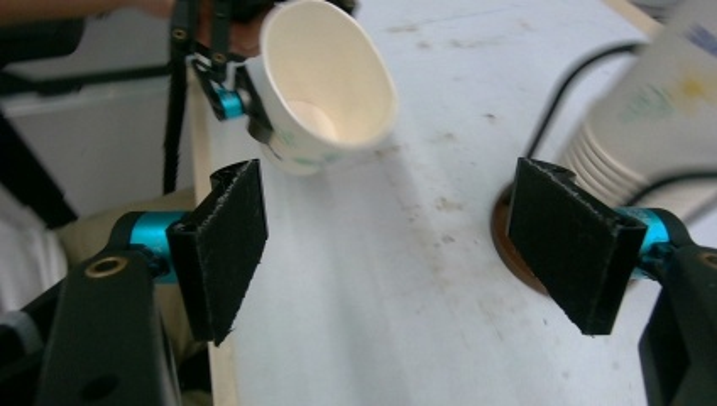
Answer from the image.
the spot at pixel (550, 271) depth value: 92 millimetres
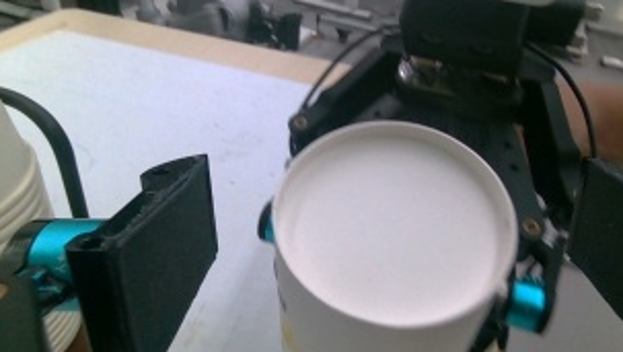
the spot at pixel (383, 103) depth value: 176 millimetres
